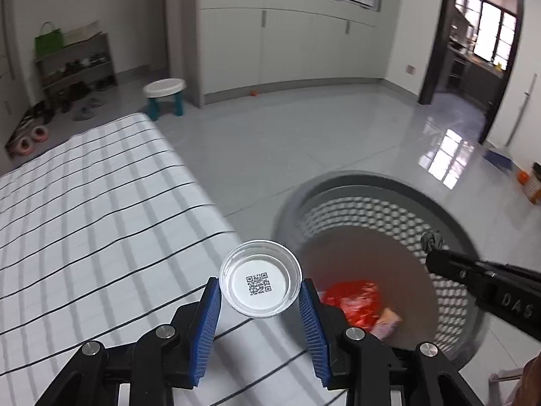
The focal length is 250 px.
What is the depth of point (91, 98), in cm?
162.8
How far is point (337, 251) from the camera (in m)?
0.380
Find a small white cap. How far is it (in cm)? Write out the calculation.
Pixel: (261, 273)
Edge pixels: (231, 251), (289, 305)
Size in the image = √((289 − 231)² + (305 − 251)²) = 79 px
True size ≈ 4.0 cm
Depth = focal length × true size / size in the image = 250 × 4.0 / 79 = 12.7 cm
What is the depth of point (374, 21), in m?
1.568
